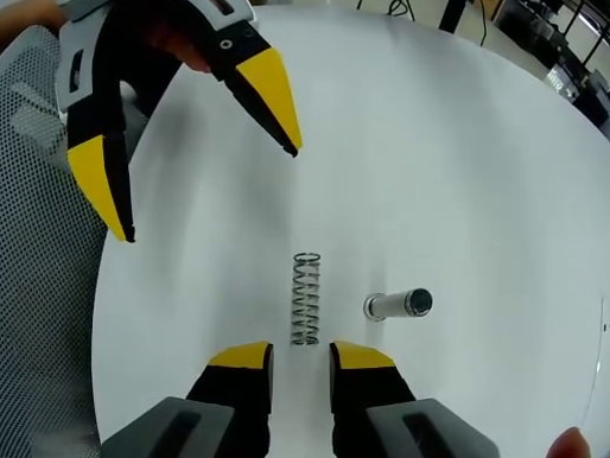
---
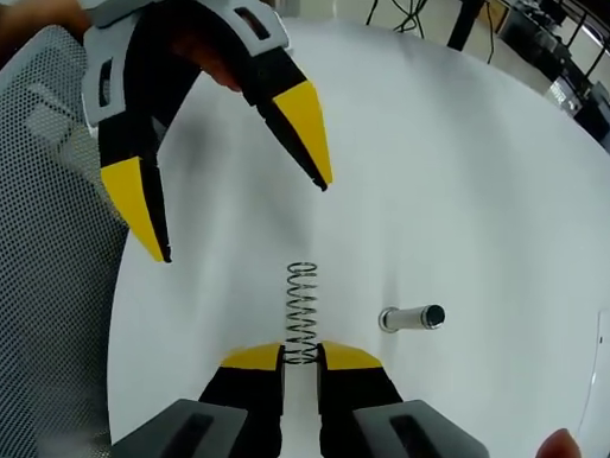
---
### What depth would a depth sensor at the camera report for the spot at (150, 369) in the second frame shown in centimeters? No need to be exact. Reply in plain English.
The scene depth at the spot at (150, 369) in the second frame shown is 13 centimeters.

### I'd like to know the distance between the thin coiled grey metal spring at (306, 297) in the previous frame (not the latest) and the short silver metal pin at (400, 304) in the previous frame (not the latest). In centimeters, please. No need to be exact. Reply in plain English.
The real-world distance between the thin coiled grey metal spring at (306, 297) in the previous frame (not the latest) and the short silver metal pin at (400, 304) in the previous frame (not the latest) is approximately 6 centimeters.

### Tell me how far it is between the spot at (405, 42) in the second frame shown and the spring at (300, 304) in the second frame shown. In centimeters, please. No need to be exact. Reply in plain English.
From the spot at (405, 42) in the second frame shown to the spring at (300, 304) in the second frame shown it is 41 centimeters.

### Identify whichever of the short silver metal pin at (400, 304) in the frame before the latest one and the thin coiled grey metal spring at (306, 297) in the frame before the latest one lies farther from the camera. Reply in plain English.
Of the two, the short silver metal pin at (400, 304) in the frame before the latest one and the thin coiled grey metal spring at (306, 297) in the frame before the latest one, the farther is the thin coiled grey metal spring.

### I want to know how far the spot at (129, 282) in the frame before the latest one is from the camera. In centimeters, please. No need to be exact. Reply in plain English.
The camera is separated from the spot at (129, 282) in the frame before the latest one by 14 centimeters.

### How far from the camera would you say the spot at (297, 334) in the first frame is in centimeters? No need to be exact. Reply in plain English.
The spot at (297, 334) in the first frame is at a depth of 13 centimeters.

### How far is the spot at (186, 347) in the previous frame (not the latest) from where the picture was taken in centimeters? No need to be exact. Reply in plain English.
The depth of the spot at (186, 347) in the previous frame (not the latest) is 13 centimeters.

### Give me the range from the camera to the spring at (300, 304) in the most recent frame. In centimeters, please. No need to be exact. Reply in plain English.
The camera sees the spring at (300, 304) in the most recent frame at a depth of 15 centimeters.

